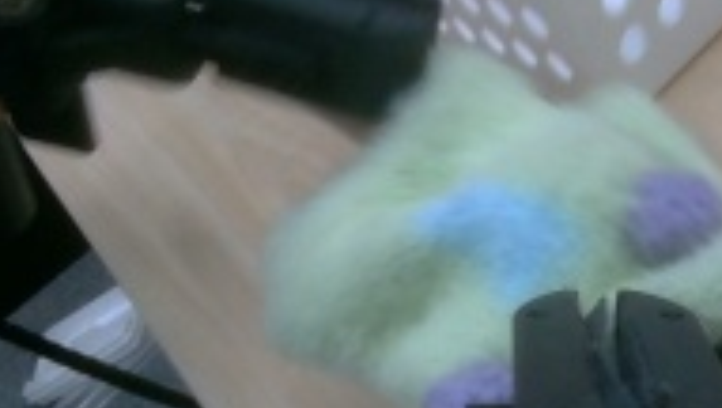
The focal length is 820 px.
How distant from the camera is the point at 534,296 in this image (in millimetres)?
99

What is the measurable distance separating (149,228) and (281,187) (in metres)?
0.061

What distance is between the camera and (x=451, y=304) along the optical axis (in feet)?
0.377

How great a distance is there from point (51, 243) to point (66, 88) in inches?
56.67

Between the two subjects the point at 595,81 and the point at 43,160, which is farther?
the point at 43,160

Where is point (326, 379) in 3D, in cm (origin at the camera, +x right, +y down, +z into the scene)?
(-0.9, 4.8, 22.4)

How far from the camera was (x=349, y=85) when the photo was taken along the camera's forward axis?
0.523ft

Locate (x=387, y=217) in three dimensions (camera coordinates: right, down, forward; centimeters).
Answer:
(0.4, 0.2, 12.1)

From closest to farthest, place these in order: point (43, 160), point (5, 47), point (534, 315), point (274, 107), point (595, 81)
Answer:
1. point (534, 315)
2. point (5, 47)
3. point (595, 81)
4. point (274, 107)
5. point (43, 160)

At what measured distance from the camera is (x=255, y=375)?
24.2 centimetres

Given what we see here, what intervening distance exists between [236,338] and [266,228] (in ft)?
0.143

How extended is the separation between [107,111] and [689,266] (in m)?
0.353

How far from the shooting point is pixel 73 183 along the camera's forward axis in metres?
0.385

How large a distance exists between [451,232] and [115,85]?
0.345 meters

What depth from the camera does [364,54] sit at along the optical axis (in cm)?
15.4

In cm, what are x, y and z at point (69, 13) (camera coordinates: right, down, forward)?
(-4.7, -3.1, 15.2)

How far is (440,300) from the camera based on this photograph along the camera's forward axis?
0.382 ft

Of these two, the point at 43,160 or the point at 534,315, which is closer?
the point at 534,315

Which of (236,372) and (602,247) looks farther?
(236,372)

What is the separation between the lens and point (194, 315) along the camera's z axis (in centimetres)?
27.6

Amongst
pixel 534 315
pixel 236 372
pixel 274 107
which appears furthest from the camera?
pixel 274 107

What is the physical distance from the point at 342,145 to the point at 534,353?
213 mm

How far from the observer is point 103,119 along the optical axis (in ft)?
1.349
